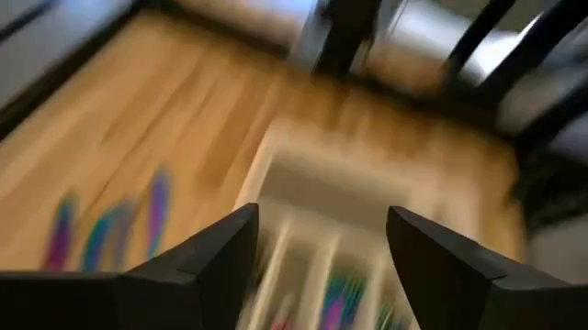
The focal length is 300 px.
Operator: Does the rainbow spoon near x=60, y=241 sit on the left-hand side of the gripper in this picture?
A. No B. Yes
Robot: B
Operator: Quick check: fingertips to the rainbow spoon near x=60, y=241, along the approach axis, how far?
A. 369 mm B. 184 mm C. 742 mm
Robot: B
